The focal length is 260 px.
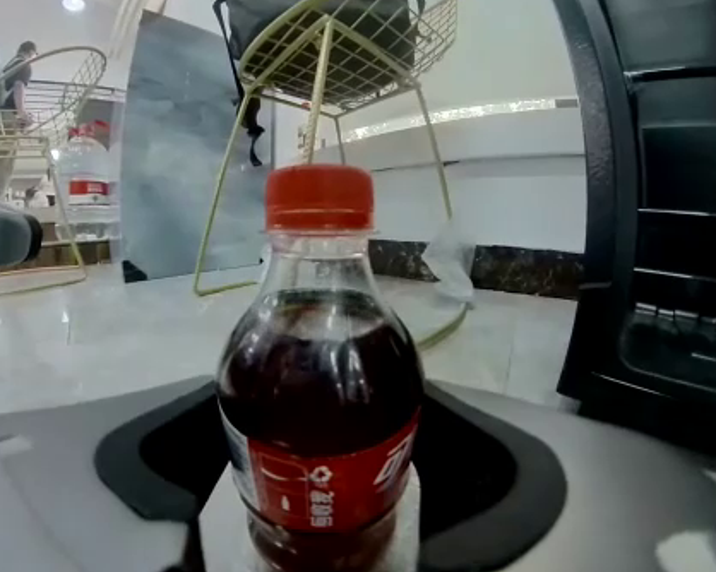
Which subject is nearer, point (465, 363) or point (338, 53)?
point (465, 363)

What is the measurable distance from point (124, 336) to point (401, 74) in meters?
0.632

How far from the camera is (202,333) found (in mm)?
326

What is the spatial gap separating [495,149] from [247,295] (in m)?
0.627

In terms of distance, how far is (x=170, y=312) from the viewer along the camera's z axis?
384mm

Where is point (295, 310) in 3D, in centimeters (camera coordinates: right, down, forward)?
(-2.0, 0.8, 8.1)

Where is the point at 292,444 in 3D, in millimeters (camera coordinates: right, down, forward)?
(-18, 48, 71)

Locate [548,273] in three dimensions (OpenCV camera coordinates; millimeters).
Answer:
(408, -17, 500)

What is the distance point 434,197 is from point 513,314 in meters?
0.328

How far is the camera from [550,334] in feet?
1.114

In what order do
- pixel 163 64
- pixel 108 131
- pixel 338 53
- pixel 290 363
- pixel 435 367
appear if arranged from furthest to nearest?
pixel 108 131 > pixel 163 64 > pixel 338 53 > pixel 435 367 > pixel 290 363

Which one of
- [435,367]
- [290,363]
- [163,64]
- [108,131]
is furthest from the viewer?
[108,131]

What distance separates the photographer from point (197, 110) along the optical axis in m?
0.580

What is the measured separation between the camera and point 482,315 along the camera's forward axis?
1.411 ft

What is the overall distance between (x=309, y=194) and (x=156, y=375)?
0.875 ft

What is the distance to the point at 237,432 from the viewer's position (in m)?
0.077

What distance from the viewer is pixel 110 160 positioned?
0.735 meters

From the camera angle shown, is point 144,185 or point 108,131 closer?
point 144,185

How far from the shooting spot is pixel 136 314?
0.356 meters

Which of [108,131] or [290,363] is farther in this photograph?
[108,131]

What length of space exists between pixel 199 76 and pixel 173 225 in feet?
1.600

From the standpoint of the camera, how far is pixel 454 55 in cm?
63.5

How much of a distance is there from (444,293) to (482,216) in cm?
22.5
